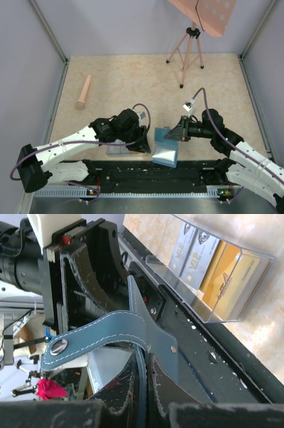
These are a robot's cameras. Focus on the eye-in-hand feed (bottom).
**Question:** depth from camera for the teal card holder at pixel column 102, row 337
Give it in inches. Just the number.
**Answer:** 4.3

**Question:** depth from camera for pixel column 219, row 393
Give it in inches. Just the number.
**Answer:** 12.9

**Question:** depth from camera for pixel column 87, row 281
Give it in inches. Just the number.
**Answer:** 7.3

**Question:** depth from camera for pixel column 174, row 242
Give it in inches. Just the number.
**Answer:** 17.3

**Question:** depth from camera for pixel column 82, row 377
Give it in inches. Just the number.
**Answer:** 132.2

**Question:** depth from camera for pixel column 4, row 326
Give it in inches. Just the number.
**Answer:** 30.5

